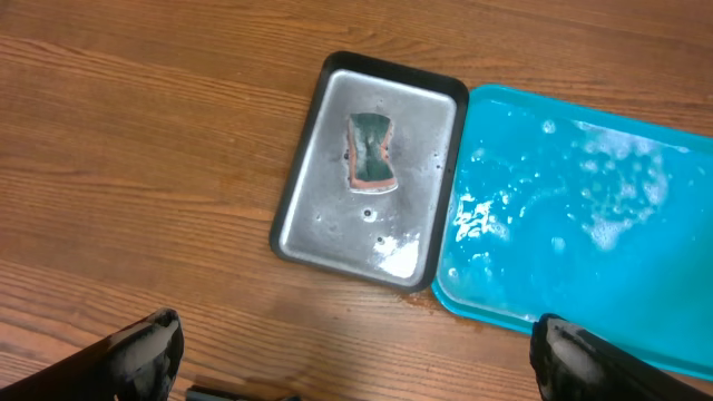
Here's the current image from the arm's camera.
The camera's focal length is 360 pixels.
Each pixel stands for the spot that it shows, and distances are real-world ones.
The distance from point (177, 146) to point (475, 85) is 40.0 centimeters.
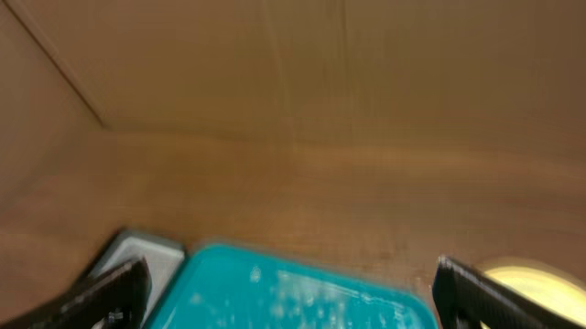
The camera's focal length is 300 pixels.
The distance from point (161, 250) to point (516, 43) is 69.9 centimeters.
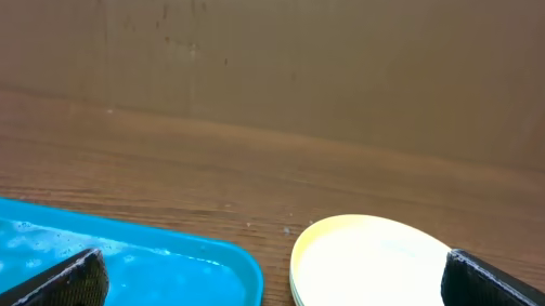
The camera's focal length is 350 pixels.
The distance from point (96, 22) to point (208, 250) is 45.8 centimeters.
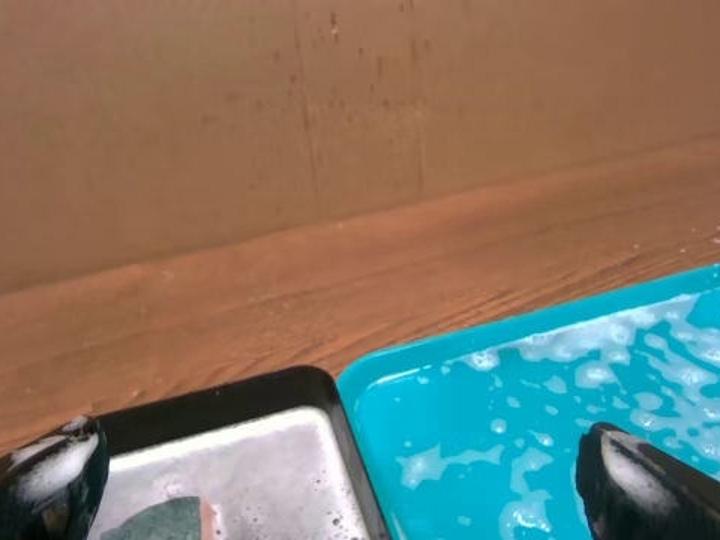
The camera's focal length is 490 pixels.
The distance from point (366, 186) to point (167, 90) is 26.3 centimeters.
